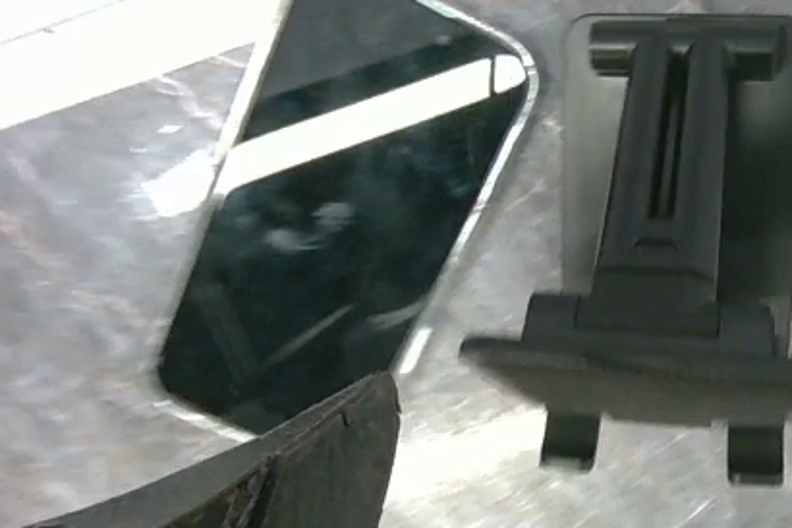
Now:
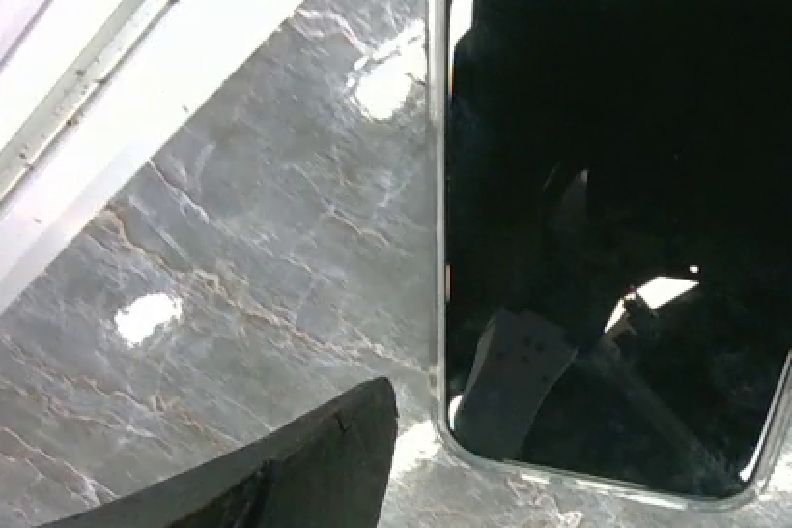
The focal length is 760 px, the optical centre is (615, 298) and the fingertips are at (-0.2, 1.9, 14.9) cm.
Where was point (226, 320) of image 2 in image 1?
[5, 253]
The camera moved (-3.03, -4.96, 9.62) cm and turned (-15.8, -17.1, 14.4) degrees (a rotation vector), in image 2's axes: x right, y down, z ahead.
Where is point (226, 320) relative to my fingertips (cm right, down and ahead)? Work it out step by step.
In image 1: (5, 253)
Lens distortion: small
Without the rotation = (5, 253) rotated by (15.8, 17.1, -14.4) degrees = (284, 170)
Shift in y = 170 - 320 = -150 px
Pixels from centre = 170 - 298 = -128 px
Depth = (focal length × move down - pixels from centre × move ahead) / shift = (760 × (-4.96) - (-128) × 9.62) / (-150) = (-3769.6 - (-1231.36)) / (-150) = -2538.24 / (-150) = 16.9 cm
Right of the camera = (x - centre x) × depth / focal length = (226 - 615) × 16.9 / 760 = -8.7 cm
Down from the camera = (y - centre y) × depth / focal length = (320 - 298) × 16.9 / 760 = 0.5 cm
Offset = (right, down, depth) - fingertips = (-8.7, 0.5, 16.9) - (-0.2, 1.9, 14.9) = (-8.5, -1.4, 2.0) cm
Would closing now pinch that exact spot? no
